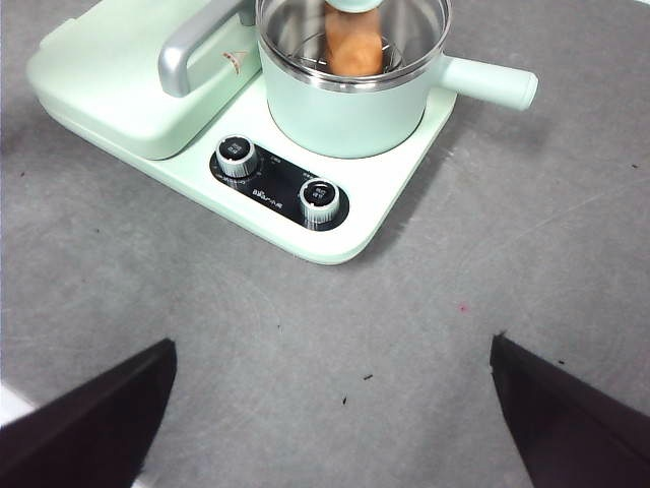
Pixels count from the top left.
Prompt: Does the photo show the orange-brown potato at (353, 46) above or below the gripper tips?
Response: above

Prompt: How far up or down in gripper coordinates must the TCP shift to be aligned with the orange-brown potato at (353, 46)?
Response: up by 8.6 cm

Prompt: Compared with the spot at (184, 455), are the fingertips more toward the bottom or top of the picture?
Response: top

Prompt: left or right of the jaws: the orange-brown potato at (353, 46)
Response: right

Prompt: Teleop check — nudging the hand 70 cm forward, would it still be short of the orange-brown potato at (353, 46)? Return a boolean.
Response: false

